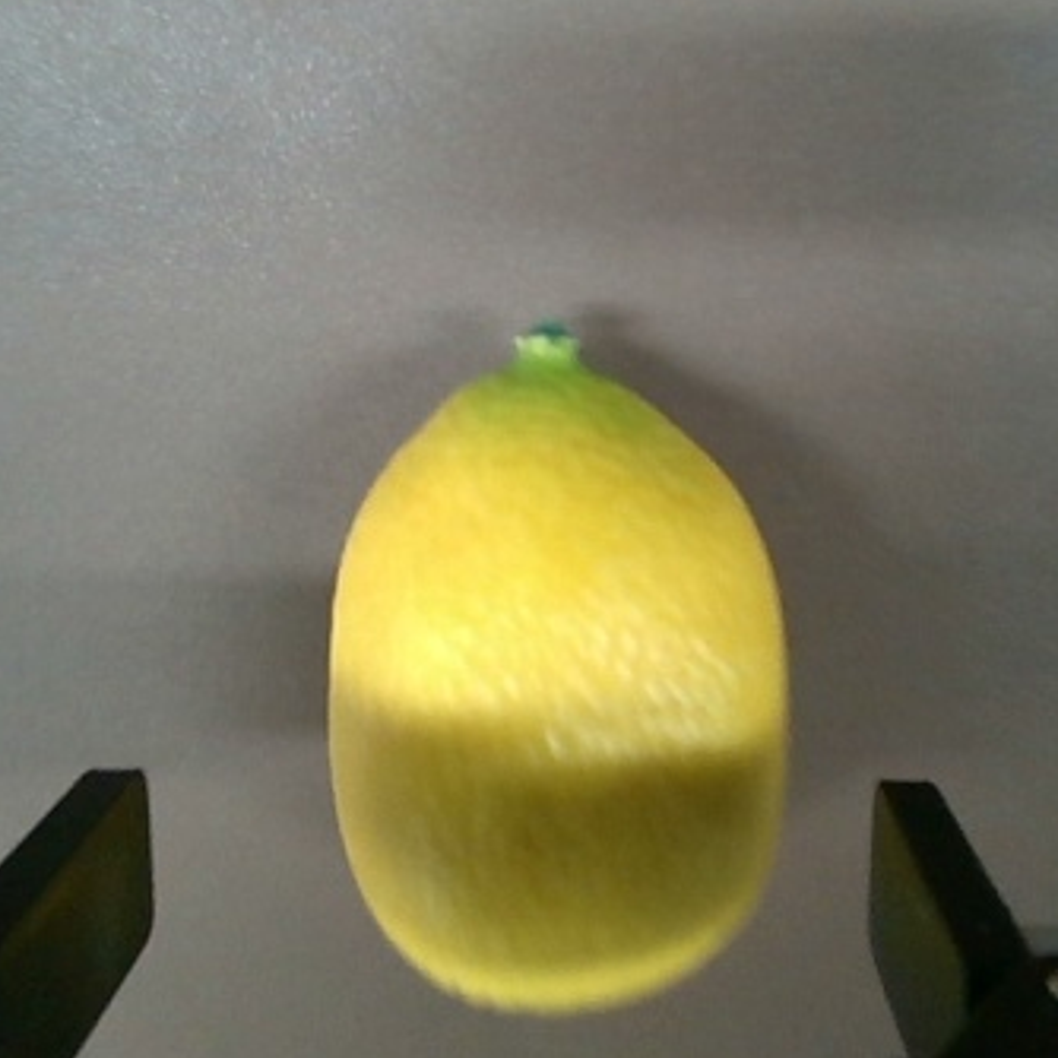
Let me know the length of the lemon. [cm] Format: JSON -> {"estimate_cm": 9.5}
In the real world, how wide is the lemon in cm? Format: JSON -> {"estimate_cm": 6.0}
